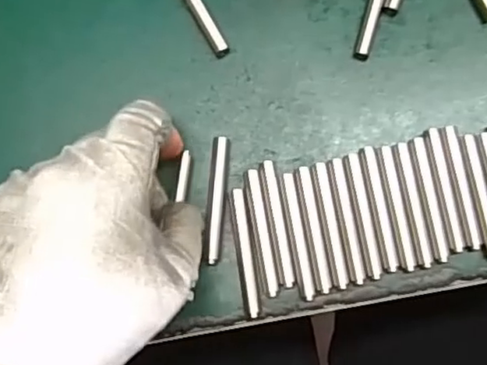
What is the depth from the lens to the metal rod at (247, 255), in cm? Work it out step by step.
Edge pixels: (234, 188), (255, 320)
Actual size across the view ≈ 6.0 cm
Apparent size = √((255 − 234)² + (320 − 188)²) = 134 px
Focal length ≈ 620 px
Distance from the camera = focal length × actual size / apparent size = 620 × 6.0 / 134 = 27.8 cm
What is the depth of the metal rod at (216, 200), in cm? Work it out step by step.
Edge pixels: (222, 136), (212, 265)
Actual size across the view ≈ 6.0 cm
Apparent size = √((222 − 212)² + (265 − 136)²) = 129 px
Distance from the camera = focal length × actual size / apparent size = 620 × 6.0 / 129 = 28.8 cm
